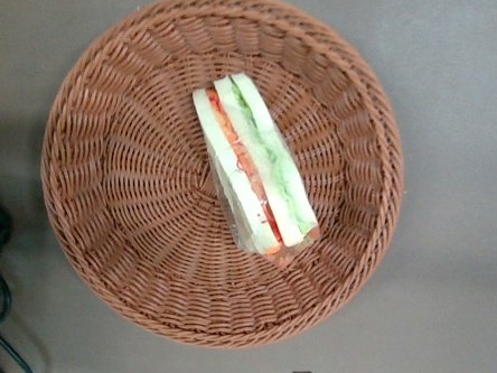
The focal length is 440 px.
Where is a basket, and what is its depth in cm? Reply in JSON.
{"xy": [123, 194], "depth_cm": 40.1}
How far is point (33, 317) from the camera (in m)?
0.469
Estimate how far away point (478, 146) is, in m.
0.375
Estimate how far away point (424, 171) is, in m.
0.386
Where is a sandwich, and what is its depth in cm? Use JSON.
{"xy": [254, 166], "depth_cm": 30.3}
